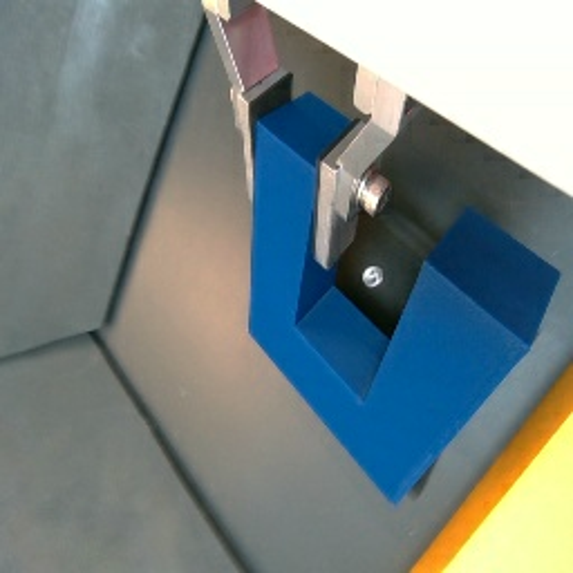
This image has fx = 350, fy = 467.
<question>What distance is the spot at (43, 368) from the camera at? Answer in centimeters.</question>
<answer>Roughly 33.6 centimeters.</answer>
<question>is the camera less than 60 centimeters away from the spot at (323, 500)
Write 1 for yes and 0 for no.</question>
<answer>1</answer>
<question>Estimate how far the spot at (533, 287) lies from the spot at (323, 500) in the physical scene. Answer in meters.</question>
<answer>0.188 meters</answer>
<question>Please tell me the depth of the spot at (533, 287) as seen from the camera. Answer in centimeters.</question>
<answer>About 9.8 centimeters from the camera.</answer>
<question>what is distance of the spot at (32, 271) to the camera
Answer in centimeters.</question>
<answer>31.0 centimeters.</answer>
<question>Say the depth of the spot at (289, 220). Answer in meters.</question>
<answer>Depth: 0.135 meters.</answer>
